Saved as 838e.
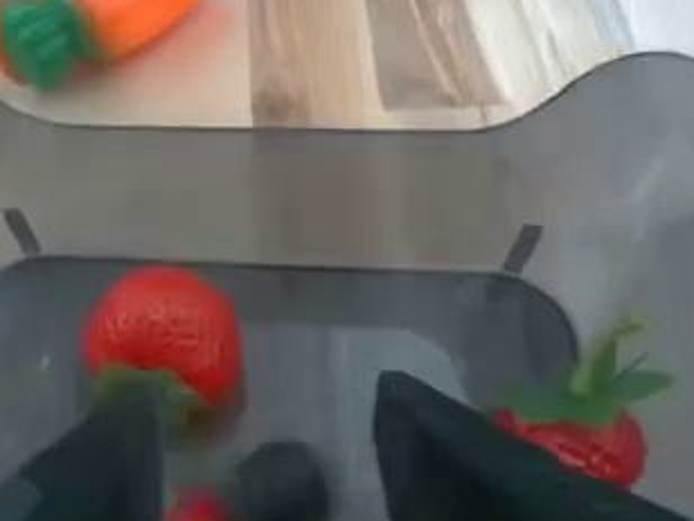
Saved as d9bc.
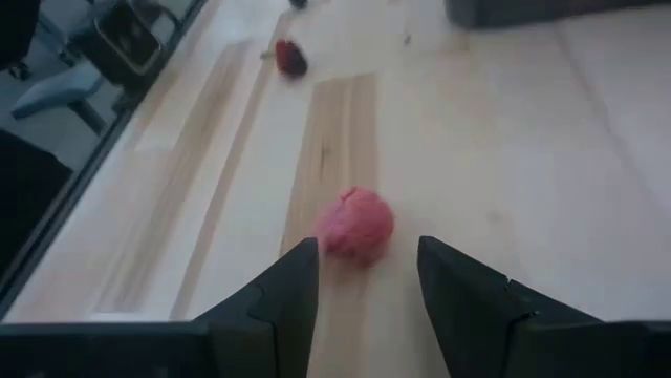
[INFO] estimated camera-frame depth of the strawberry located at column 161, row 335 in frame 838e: 167 mm
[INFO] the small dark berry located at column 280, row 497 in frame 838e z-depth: 185 mm
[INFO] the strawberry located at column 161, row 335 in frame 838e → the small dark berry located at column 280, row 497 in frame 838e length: 53 mm
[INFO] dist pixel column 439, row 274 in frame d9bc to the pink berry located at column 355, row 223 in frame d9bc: 35 mm
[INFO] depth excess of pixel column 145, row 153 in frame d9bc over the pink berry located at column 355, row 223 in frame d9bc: 97 mm
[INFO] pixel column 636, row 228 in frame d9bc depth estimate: 108 mm
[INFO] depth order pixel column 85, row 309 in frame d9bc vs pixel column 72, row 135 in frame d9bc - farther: Pixel column 72, row 135 in frame d9bc
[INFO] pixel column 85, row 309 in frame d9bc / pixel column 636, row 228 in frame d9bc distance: 219 mm
